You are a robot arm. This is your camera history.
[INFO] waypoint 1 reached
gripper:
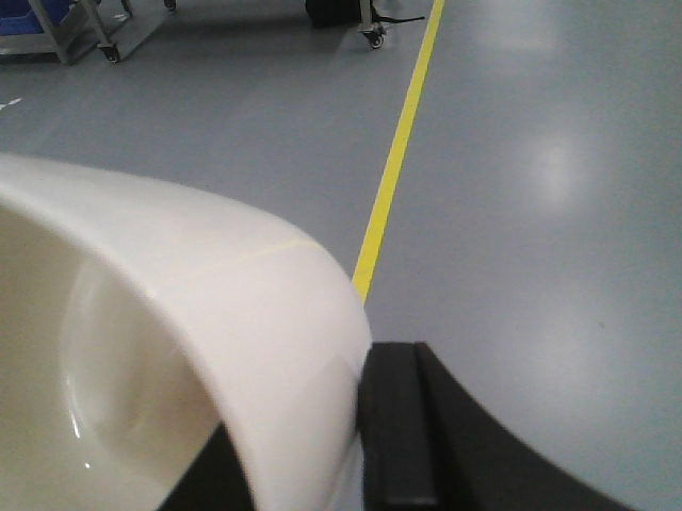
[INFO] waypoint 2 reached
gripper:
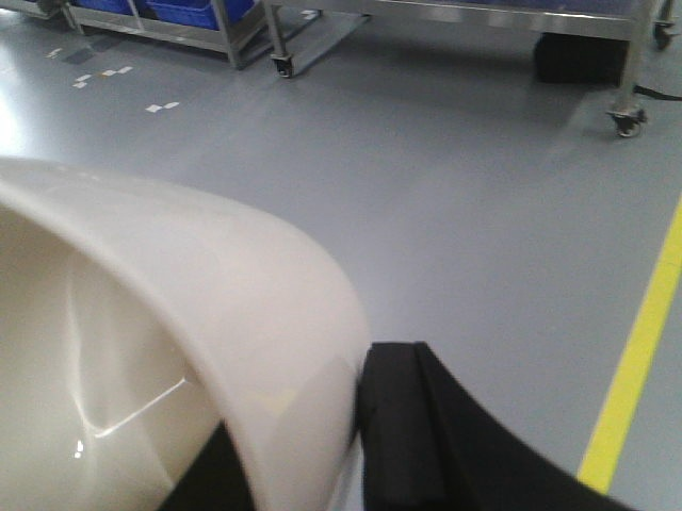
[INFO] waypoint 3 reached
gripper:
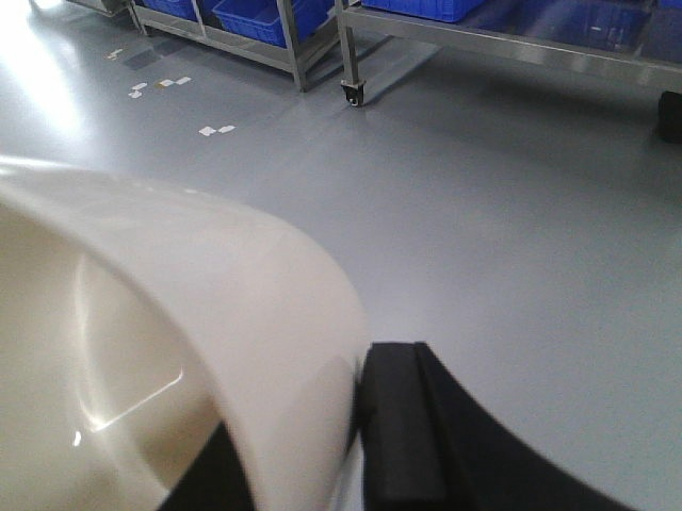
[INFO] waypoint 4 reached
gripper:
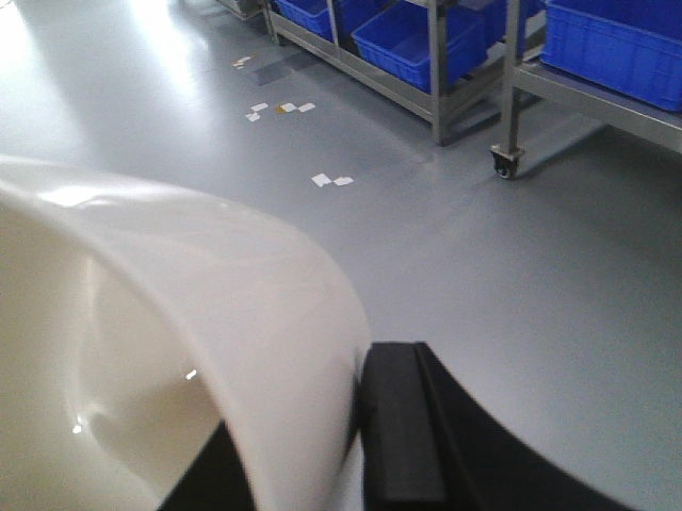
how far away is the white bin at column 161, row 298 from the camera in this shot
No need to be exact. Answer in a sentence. The estimated depth of the white bin at column 161, row 298 from the camera is 0.1 m.
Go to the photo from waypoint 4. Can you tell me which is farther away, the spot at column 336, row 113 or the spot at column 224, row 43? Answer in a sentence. Of the spot at column 336, row 113 and the spot at column 224, row 43, the more distant from the viewpoint is the spot at column 224, row 43.
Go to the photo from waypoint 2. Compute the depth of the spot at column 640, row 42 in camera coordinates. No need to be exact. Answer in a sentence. Looking through the camera, the spot at column 640, row 42 is about 1.5 m away.
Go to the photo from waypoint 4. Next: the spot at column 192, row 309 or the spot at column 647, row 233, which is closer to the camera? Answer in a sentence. Between the spot at column 192, row 309 and the spot at column 647, row 233, the one closer to the camera is the spot at column 192, row 309.
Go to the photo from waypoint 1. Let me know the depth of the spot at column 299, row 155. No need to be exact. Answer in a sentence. Measured from the camera, the spot at column 299, row 155 is 1.9 m away.
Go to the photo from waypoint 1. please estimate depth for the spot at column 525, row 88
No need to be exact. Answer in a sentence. Measured from the camera, the spot at column 525, row 88 is 2.0 m away.
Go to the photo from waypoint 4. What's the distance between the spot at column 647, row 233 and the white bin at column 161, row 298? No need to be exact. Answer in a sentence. Measured point to point, the spot at column 647, row 233 and the white bin at column 161, row 298 are 1.6 m apart.
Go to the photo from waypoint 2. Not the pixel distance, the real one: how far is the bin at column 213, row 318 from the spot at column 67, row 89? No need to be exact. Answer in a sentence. The bin at column 213, row 318 and the spot at column 67, row 89 sit about 3.0 m from each other.
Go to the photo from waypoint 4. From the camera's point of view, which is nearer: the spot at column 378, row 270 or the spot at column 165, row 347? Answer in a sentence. Of the spot at column 165, row 347 and the spot at column 378, row 270, the one nearer the lens is the spot at column 165, row 347.
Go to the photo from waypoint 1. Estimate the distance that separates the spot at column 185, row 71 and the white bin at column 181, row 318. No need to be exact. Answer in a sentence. The straight-line distance between the spot at column 185, row 71 and the white bin at column 181, row 318 is 2.7 m.
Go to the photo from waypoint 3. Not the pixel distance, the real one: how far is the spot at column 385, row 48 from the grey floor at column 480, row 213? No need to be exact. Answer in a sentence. The distance from the spot at column 385, row 48 to the grey floor at column 480, row 213 is 1.2 m.
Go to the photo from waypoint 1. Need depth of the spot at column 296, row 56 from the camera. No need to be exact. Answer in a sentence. Measured from the camera, the spot at column 296, row 56 is 2.5 m away.
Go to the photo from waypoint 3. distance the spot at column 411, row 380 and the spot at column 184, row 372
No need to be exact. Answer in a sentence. The actual distance between the spot at column 411, row 380 and the spot at column 184, row 372 is close to 0.1 m.
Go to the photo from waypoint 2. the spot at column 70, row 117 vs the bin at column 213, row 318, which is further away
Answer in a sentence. Between the bin at column 213, row 318 and the spot at column 70, row 117, the one that lies farther from the camera is the spot at column 70, row 117.
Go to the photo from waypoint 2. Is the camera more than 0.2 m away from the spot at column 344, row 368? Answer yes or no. No.
